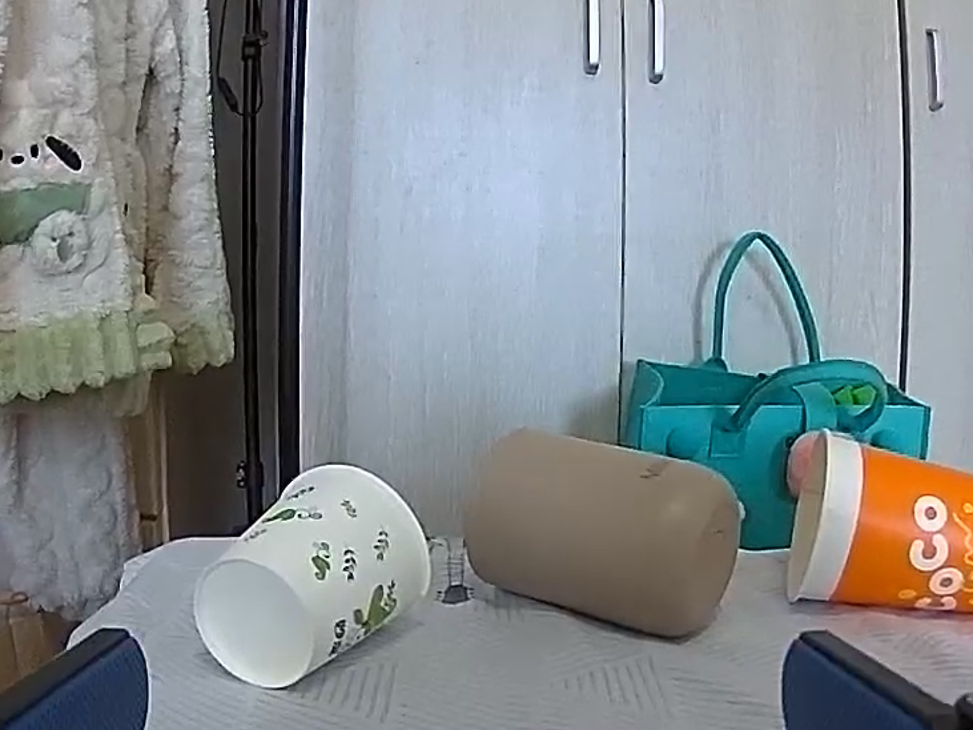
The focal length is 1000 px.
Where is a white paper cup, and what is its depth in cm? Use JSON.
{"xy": [334, 561], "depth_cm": 35.3}
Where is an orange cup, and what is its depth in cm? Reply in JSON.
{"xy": [889, 530], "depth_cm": 40.4}
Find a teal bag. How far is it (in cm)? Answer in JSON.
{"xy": [734, 422], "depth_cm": 85.8}
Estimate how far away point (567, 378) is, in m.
1.052
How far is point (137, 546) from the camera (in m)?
1.069
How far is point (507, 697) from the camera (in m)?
0.344
